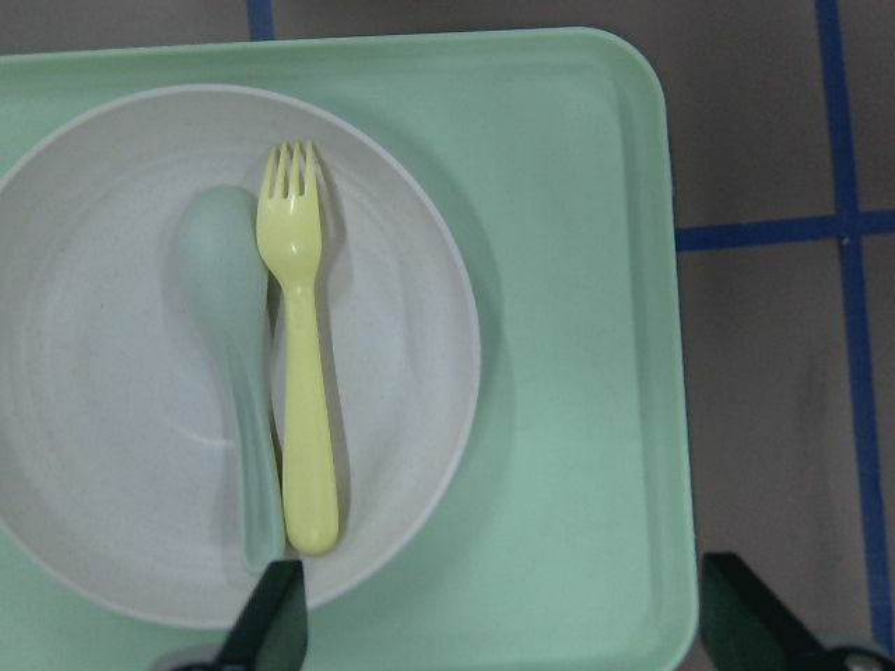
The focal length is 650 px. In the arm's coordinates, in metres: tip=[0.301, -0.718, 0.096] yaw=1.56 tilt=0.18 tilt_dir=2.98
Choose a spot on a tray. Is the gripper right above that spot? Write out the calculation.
Tray: pixel (551, 559)
Spot straight below the gripper: (476, 499)
Gap right in the picture ≈ 0.029 m
Gap up in the picture ≈ -0.025 m
Picture right, in the arm's axes = (cos(yaw), sin(yaw)) = (cos(1.56), sin(1.56)) = (0.011, 1.000)
Picture up, in the arm's axes = (-sin(yaw), cos(yaw)) = (-1.000, 0.011)
Move = gap right × picture right + gap up × picture up = 0.029 × (0.011, 1.000) + (-0.025) × (-1.000, 0.011) = (0.025, 0.029) m
New position = tip + move = (0.301, -0.718) + (0.025, 0.029) = (0.326, -0.689) m
Length of the move = √(0.025² + 0.029²) = 0.038 m
Lined up (within 0.02 m)? 0.038 ≥ 0.02, so no
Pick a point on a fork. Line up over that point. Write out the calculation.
Fork: pixel (290, 245)
Spot straight below the gripper: (476, 499)
Gap right in the picture ≈ -0.069 m
Gap up in the picture ≈ 0.100 m
Picture right, in the arm's axes = (cos(yaw), sin(yaw)) = (cos(1.56), sin(1.56)) = (0.011, 1.000)
Picture up, in the arm's axes = (-sin(yaw), cos(yaw)) = (-1.000, 0.011)
Move = gap right × picture right + gap up × picture up = -0.069 × (0.011, 1.000) + 0.100 × (-1.000, 0.011) = (-0.101, -0.068) m
New position = tip + move = (0.301, -0.718) + (-0.101, -0.068) = (0.200, -0.786) m
Length of the move = √((-0.101)² + (-0.068)²) = 0.122 m
Lined up already (within 0.02 m)? 0.122 ≥ 0.02, so no
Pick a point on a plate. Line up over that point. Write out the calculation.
Plate: pixel (119, 450)
Spot straight below the gripper: (476, 499)
Gap right in the picture ≈ -0.142 m
Gap up in the picture ≈ 0.023 m
Picture right, in the arm's axes = (cos(yaw), sin(yaw)) = (cos(1.56), sin(1.56)) = (0.011, 1.000)
Picture up, in the arm's axes = (-sin(yaw), cos(yaw)) = (-1.000, 0.011)
Move = gap right × picture right + gap up × picture up = -0.142 × (0.011, 1.000) + 0.023 × (-1.000, 0.011) = (-0.025, -0.142) m
New position = tip + move = (0.301, -0.718) + (-0.025, -0.142) = (0.276, -0.860) m
Length of the move = √((-0.025)² + (-0.142)²) = 0.144 m
Lined up already (within 0.02 m)? 0.144 ≥ 0.02, so no
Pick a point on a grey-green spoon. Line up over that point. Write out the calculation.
Grey-green spoon: pixel (221, 266)
Spot straight below the gripper: (476, 499)
Gap right in the picture ≈ -0.096 m
Gap up in the picture ≈ 0.094 m
Picture right, in the arm's axes = (cos(yaw), sin(yaw)) = (cos(1.56), sin(1.56)) = (0.011, 1.000)
Picture up, in the arm's axes = (-sin(yaw), cos(yaw)) = (-1.000, 0.011)
Move = gap right × picture right + gap up × picture up = -0.096 × (0.011, 1.000) + 0.094 × (-1.000, 0.011) = (-0.095, -0.095) m
New position = tip + move = (0.301, -0.718) + (-0.095, -0.095) = (0.206, -0.813) m
Length of the move = √((-0.095)² + (-0.095)²) = 0.134 m
Lined up already (within 0.02 m)? 0.134 ≥ 0.02, so no
